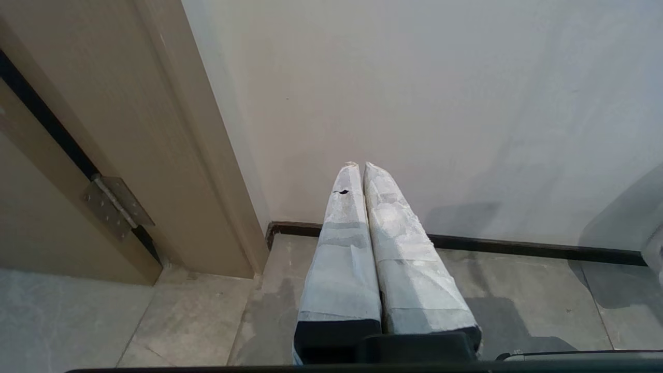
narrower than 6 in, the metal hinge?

yes

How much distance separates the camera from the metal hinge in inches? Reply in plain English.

The range from the camera to the metal hinge is 28 in.

